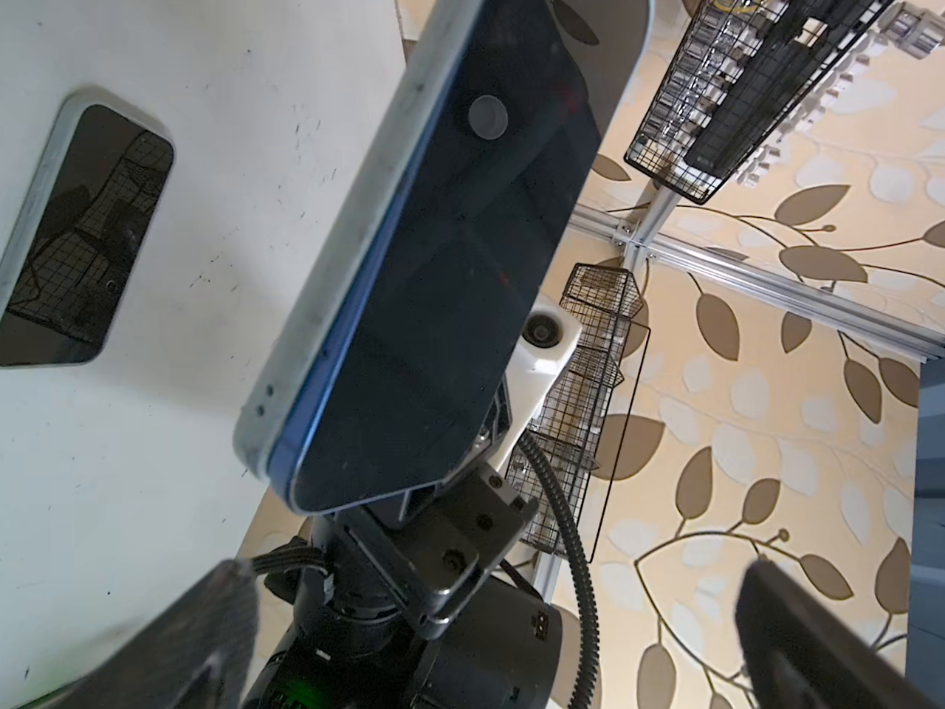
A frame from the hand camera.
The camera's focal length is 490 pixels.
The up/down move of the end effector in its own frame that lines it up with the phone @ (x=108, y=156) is 3.2 centimetres up.
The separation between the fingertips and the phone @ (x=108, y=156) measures 32.8 centimetres.
